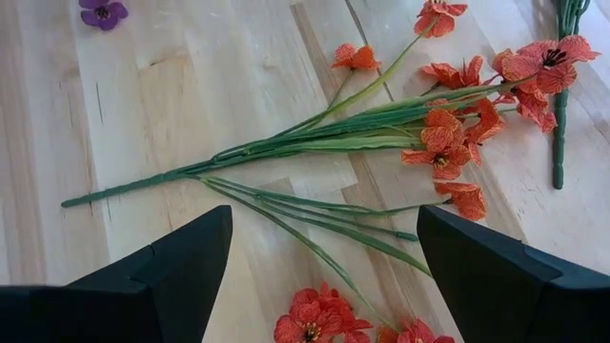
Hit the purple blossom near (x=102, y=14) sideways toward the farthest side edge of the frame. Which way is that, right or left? Right.
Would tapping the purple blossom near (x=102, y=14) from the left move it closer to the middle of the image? Yes.
